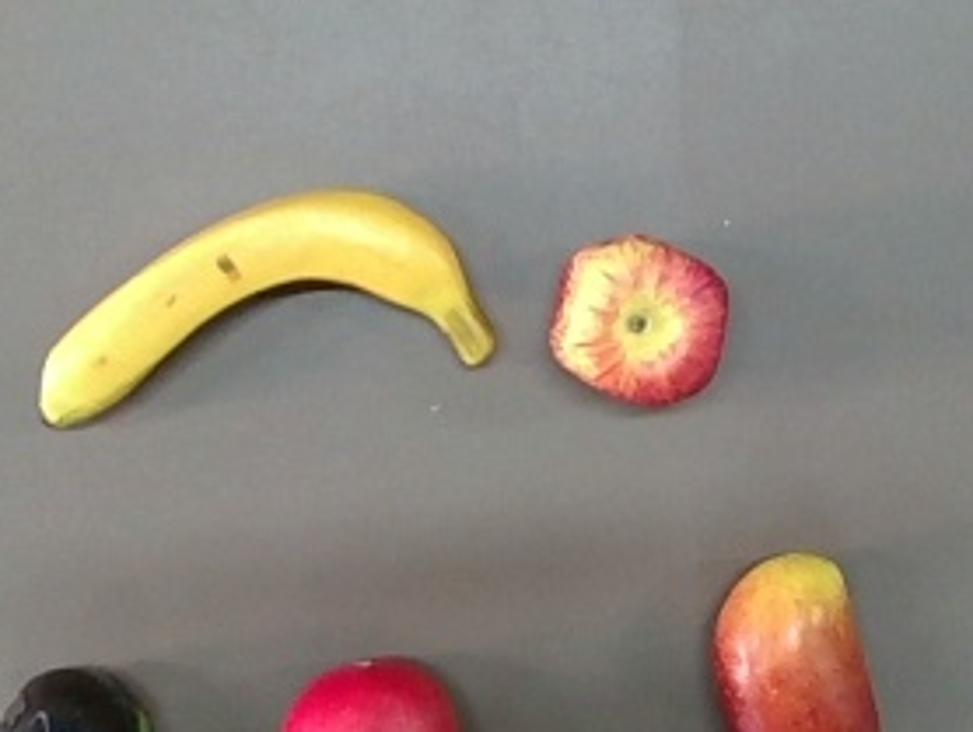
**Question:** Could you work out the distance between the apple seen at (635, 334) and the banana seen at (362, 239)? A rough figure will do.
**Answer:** 5 in

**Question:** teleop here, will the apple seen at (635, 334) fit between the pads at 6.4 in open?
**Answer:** yes

